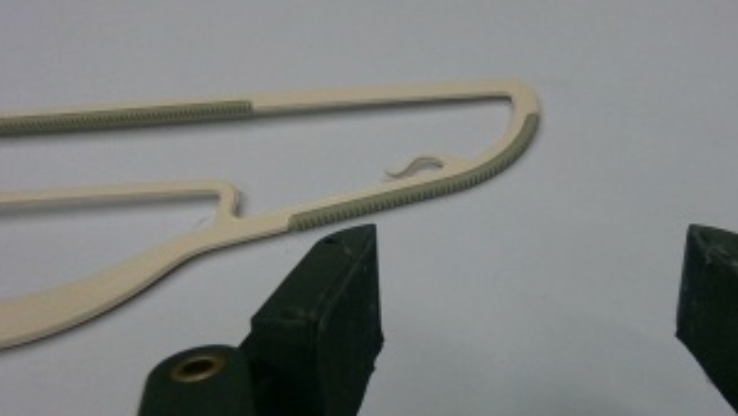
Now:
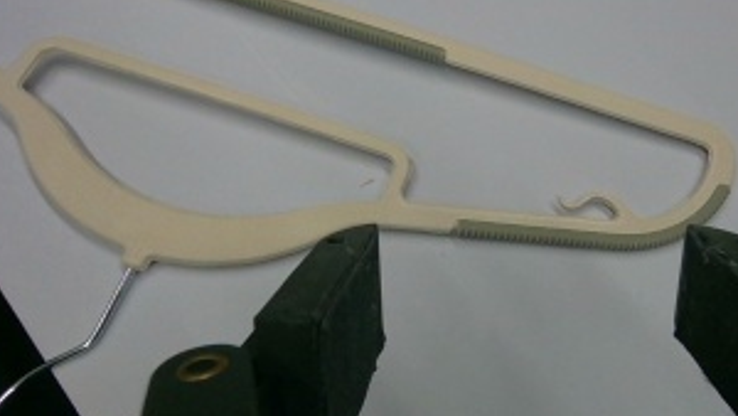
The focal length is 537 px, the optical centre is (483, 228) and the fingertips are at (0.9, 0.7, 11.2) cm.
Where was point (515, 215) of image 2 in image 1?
[348, 194]
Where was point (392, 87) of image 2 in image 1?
[208, 144]
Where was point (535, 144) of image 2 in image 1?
[353, 141]
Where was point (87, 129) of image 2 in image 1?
out of view
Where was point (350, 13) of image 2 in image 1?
[156, 105]
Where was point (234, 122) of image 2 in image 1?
[53, 216]
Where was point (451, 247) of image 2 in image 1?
[293, 242]
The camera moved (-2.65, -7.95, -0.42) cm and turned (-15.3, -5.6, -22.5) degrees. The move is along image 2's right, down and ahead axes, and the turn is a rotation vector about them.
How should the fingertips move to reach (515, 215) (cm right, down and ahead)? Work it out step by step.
Match in image 1: (348, 194)
Lens distortion: small
With the camera's turn undone = (348, 194) rotated by (15.3, 5.6, 22.5) degrees = (448, 7)
Shift in y = 7 - 215 = -208 px
Pixels from centre = 7 - 228 = -221 px
Depth = (focal length · move down - pixels from centre · move ahead) / shift = (537 · (-7.95) - (-221) · (-0.42)) / (-208) = (-4269.15 - 92.82) / (-208) = -4361.97 / (-208) = 21.0 cm
Right of the camera = (x - centre x) · depth / focal length = (515 - 483) · 21.0 / 537 = 1.3 cm
Down from the camera = (y - centre y) · depth / focal length = (215 - 228) · 21.0 / 537 = -0.5 cm
From the fingertips = (right, down, depth) - fingertips = (1.3, -0.5, 21.0) - (0.9, 0.7, 11.2) = (0.4, -1.2, 9.8) cm
Would the fingertips close on that exact spot? no
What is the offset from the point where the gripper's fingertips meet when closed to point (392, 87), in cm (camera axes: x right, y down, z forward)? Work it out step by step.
Match in image 1: (208, 144)
Lens distortion: small
With the camera's turn undone = (208, 144) rotated by (15.3, 5.6, 22.5) degrees = (329, -102)
Shift in y = -102 - 87 = -189 px
Pixels from centre = -102 - 228 = -330 px
Depth = (focal length · move down - pixels from centre · move ahead) / shift = (537 · (-7.95) - (-330) · (-0.42)) / (-189) = (-4269.15 - 138.6) / (-189) = -4407.75 / (-189) = 23.3 cm
Right of the camera = (x - centre x) · depth / focal length = (392 - 483) · 23.3 / 537 = -3.9 cm
Down from the camera = (y - centre y) · depth / focal length = (87 - 228) · 23.3 / 537 = -6.1 cm
From the fingertips = (right, down, depth) - fingertips = (-3.9, -6.1, 23.3) - (0.9, 0.7, 11.2) = (-4.8, -6.8, 12.1) cm
Would the fingertips close on that exact spot? no
